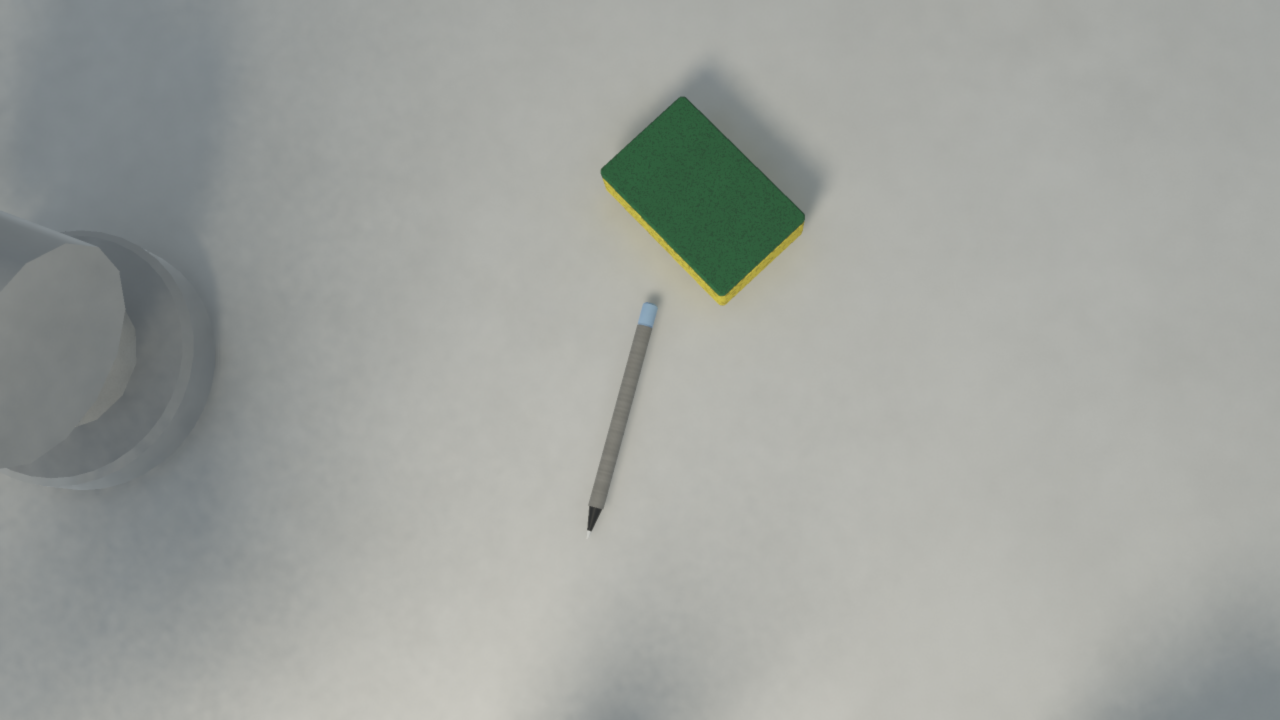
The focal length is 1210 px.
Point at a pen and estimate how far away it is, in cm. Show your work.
Position in the image: (621, 414)
Edge pixels: (587, 538), (651, 303)
Size in pixels = √((651 - 587)² + (538 - 303)²) = 244 px
True size ≈ 12.8 cm
Distance from the camera = focal length × true size / size in pixels = 1210 × 12.8 / 244 = 63.5 cm
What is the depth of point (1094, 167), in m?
0.65
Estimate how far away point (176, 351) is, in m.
0.63
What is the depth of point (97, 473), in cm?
62.7
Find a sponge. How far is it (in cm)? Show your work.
Position in the image: (703, 200)
Edge pixels: (637, 135), (767, 265)
Size in pixels = √((767 - 637)² + (265 - 135)²) = 184 px
True size ≈ 9.8 cm
Distance from the camera = focal length × true size / size in pixels = 1210 × 9.8 / 184 = 64.4 cm
